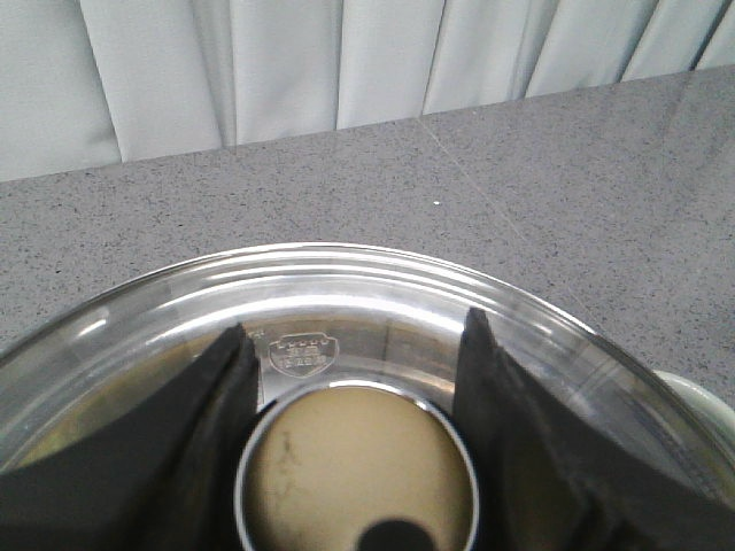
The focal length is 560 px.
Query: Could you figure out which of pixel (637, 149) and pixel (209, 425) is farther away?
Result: pixel (637, 149)
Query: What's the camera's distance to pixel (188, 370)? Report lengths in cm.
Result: 9.7
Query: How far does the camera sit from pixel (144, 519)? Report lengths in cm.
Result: 6.5
